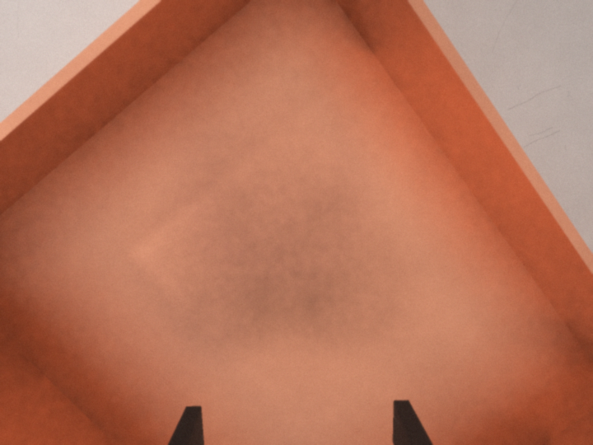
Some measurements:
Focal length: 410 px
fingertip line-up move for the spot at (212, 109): left by 3.5 centimetres and up by 11.0 centimetres
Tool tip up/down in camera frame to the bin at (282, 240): up
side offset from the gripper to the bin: left by 0.6 centimetres
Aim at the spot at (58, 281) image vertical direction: up
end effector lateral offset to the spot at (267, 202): left by 1.3 centimetres
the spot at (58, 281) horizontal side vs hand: left
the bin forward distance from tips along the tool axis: 4.7 centimetres
